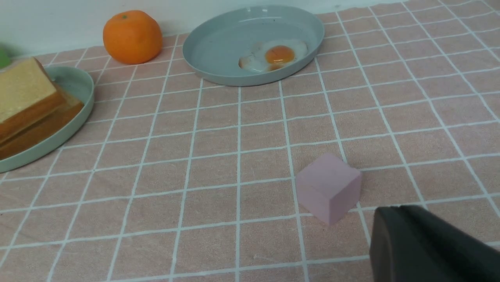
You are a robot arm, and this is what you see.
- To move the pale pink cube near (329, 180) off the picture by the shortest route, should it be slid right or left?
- Right
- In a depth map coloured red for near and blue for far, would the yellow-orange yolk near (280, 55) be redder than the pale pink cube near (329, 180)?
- No
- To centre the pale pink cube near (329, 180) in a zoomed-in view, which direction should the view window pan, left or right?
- Right
